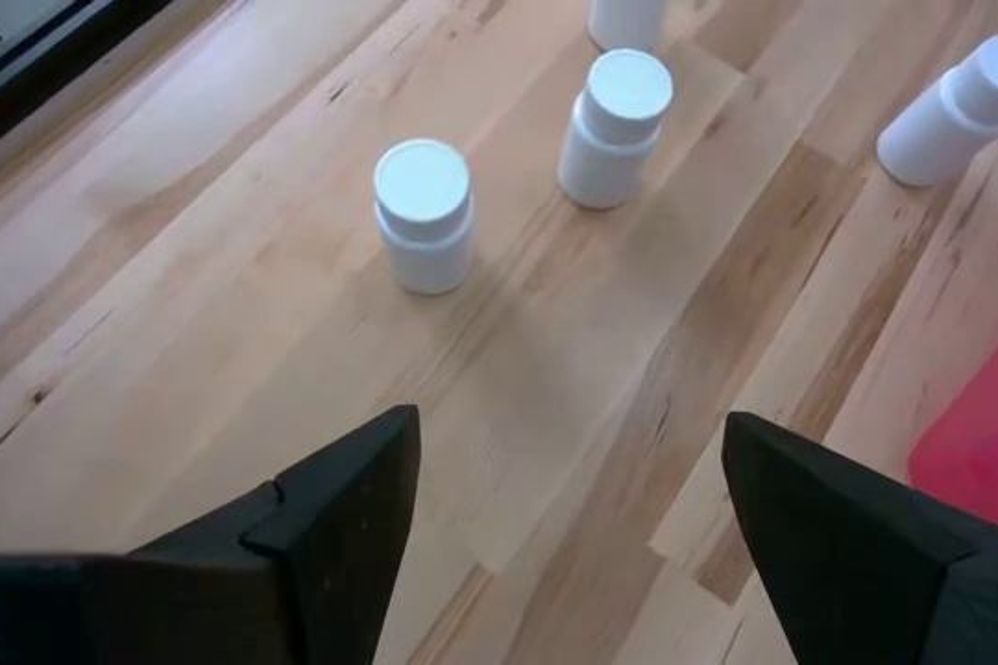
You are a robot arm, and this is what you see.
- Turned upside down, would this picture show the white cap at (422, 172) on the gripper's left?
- No
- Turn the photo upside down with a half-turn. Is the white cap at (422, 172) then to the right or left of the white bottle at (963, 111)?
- Right
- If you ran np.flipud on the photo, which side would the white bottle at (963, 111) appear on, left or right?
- Right
